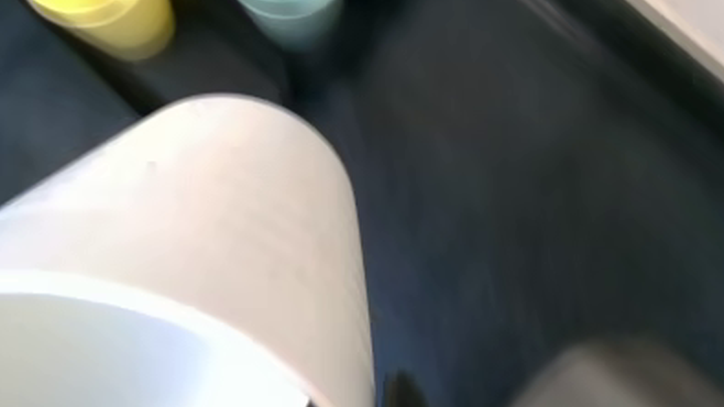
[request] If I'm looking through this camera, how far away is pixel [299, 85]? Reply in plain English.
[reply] 0.411 m.
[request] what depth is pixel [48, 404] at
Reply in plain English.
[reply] That's 0.096 m.
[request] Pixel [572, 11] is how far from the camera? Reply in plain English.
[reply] Approximately 0.413 m.
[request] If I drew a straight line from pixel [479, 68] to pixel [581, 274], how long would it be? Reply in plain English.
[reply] About 0.155 m.
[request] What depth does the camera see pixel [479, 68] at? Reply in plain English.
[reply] Around 0.412 m.
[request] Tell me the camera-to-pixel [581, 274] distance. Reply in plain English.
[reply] It's roughly 0.400 m from the lens.
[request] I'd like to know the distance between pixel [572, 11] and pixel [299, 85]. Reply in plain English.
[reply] roughly 0.197 m
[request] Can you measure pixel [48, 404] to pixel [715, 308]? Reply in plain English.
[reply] Around 0.417 m.
